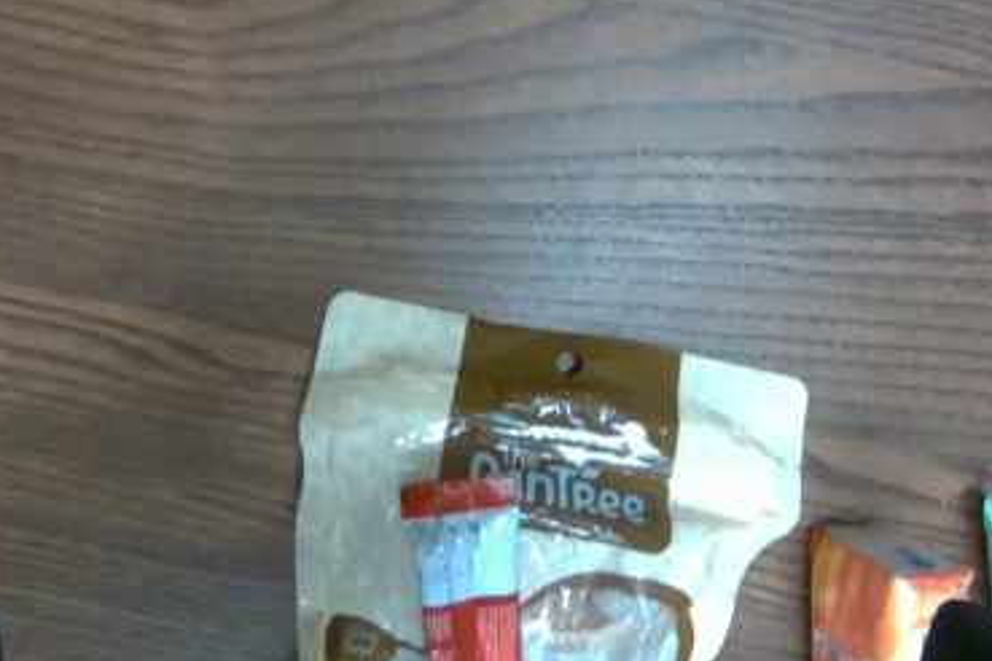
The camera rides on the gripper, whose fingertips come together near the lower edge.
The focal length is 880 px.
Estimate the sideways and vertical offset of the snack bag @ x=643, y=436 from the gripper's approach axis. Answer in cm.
right: 6.0 cm; down: 7.1 cm

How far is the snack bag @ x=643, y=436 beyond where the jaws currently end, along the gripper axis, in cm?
15.5 cm

